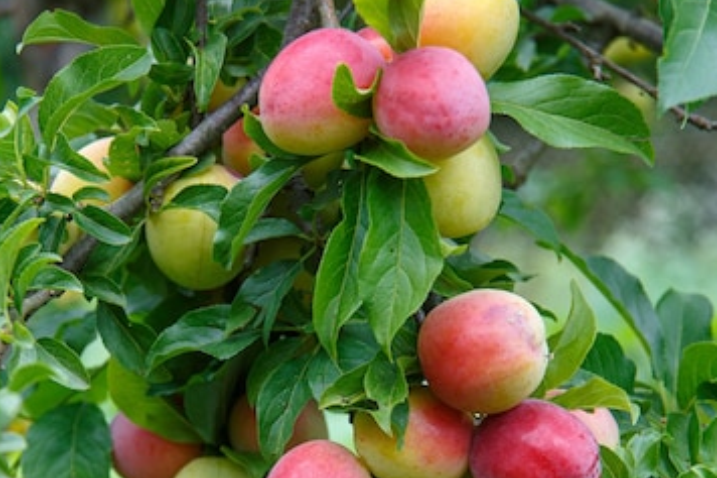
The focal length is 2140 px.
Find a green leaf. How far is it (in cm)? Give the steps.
Location: (397, 255)
Edge pixels: (389, 353), (401, 180)
Size in the image = sqrt((401 - 389)**2 + (353 - 180)**2) = 173 px
Actual size ~ 5.7 cm
Distance = focal length * actual size / size in the image = 2140 * 5.7 / 173 = 70.5 cm
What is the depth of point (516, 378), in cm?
73.0
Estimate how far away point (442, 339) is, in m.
0.73
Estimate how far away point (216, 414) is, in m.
0.83
